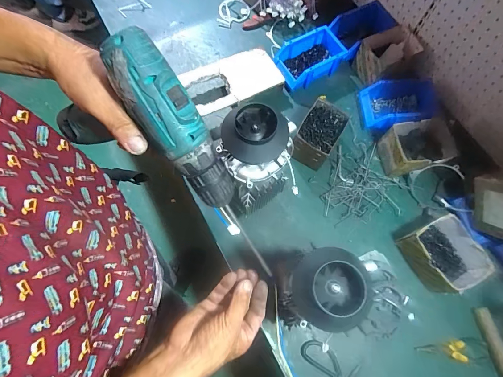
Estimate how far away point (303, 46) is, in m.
0.83
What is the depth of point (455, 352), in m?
0.65
